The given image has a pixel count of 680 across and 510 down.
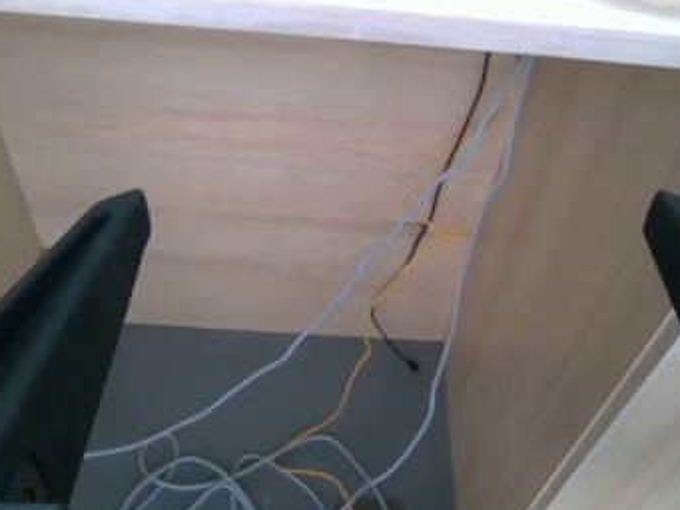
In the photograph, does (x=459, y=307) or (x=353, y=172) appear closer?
(x=353, y=172)

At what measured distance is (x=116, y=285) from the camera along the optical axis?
4.65 inches

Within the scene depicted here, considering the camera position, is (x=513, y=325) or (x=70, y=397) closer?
(x=70, y=397)

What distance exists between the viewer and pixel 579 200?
68.5cm

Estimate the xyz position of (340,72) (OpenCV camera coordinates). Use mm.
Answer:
(1, -248, 903)

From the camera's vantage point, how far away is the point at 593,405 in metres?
0.618

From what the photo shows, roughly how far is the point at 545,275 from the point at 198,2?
588mm

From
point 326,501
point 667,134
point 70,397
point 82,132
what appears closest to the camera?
point 70,397

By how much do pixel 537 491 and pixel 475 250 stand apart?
1.425 ft

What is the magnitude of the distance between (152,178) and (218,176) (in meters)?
0.106

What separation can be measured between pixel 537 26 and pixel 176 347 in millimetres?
1115

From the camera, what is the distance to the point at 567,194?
2.356 ft

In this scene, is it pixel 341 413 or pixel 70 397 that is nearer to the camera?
pixel 70 397

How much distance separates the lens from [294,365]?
1287 mm

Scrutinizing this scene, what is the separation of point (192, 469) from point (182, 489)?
36mm

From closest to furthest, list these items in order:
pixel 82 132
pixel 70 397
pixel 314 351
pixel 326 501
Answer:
pixel 70 397
pixel 82 132
pixel 326 501
pixel 314 351

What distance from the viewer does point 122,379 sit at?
1.262 m

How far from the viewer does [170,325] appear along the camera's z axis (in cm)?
133.5

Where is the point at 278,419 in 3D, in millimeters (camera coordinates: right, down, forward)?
(-110, 295, 1220)

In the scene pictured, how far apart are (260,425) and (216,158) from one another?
49.2 cm

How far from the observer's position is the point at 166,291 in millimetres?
1265

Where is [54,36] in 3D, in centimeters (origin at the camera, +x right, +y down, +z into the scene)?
(-37.6, -28.9, 88.4)

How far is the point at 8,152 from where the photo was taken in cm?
103.0
